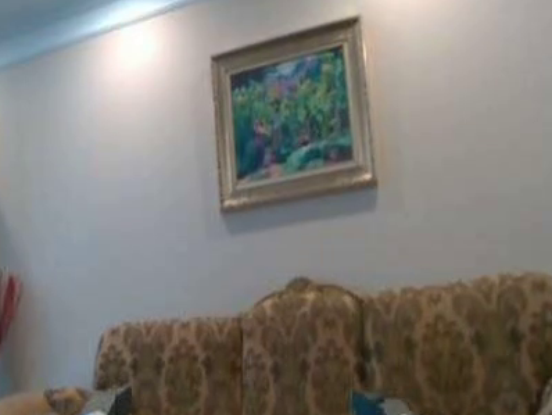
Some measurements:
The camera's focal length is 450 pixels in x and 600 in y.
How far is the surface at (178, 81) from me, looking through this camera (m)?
2.554 meters
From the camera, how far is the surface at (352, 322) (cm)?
194.7 centimeters
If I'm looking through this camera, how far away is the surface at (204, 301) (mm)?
2323 millimeters
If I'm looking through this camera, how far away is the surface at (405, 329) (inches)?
73.3 inches
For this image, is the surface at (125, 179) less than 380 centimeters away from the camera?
Yep
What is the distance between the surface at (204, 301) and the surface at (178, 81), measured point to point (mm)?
953 millimeters
